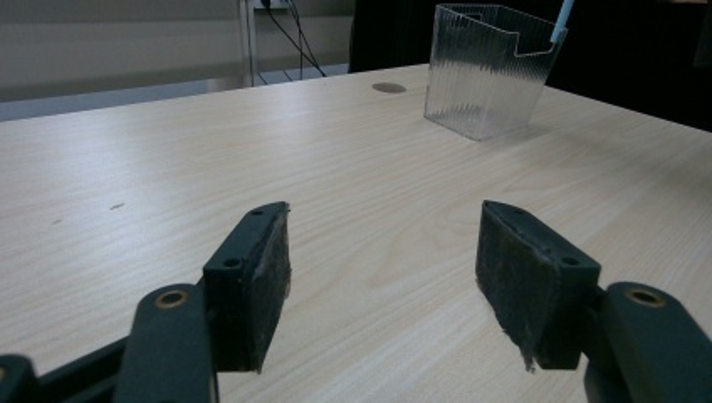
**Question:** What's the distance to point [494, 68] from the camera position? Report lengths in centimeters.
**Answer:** Roughly 33.0 cm

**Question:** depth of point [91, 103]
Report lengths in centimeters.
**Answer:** Roughly 145.0 cm

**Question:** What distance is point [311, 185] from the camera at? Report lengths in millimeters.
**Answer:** Roughly 280 mm

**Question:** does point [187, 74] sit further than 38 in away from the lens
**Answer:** Yes

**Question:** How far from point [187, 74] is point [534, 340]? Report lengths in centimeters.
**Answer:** Roughly 161.6 cm

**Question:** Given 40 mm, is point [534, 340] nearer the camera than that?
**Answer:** No

